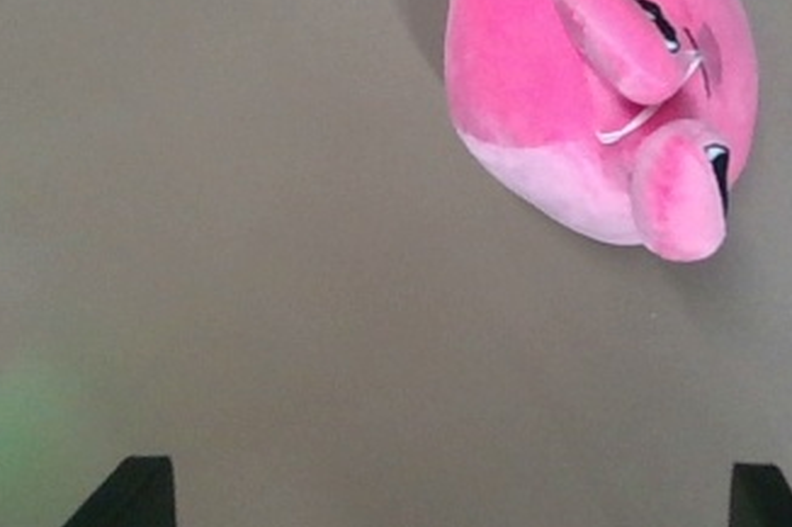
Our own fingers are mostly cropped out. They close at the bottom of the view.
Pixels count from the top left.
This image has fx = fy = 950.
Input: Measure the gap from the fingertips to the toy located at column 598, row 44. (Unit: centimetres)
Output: 21.3 cm.
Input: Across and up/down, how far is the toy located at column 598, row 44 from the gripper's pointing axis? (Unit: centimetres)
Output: 4.2 cm right; 9.0 cm up.
